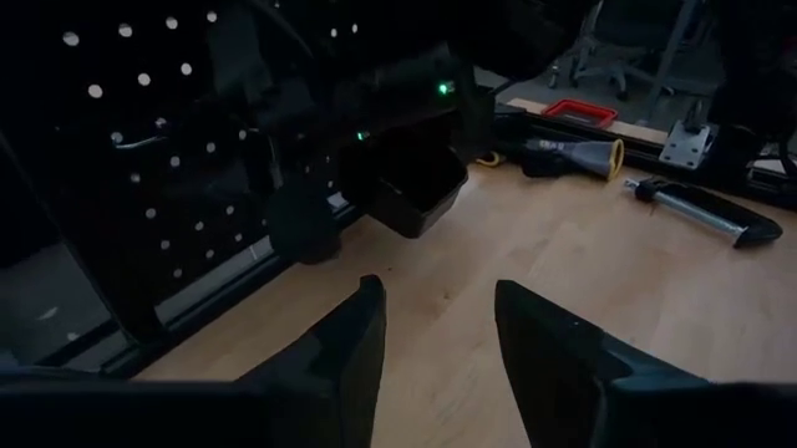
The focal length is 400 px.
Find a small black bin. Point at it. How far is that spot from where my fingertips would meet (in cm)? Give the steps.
Where the fingertips would meet: pixel (438, 298), depth: about 11.0 cm
Small black bin: pixel (402, 169), depth: about 39.7 cm
Ahead = object depth - fingertip depth = 39.7 - 11.0 = 28.7 cm
Right of the fingertips: about -0.8 cm
Down from the fingertips: about -7.6 cm
Total distance = sqrt(ahead^2 + right^2 + down^2) = sqrt(28.7^2 + (-0.8)^2 + (-7.6)^2) = 29.7 cm
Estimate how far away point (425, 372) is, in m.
0.345
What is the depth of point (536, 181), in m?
0.601
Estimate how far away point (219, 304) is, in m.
0.390
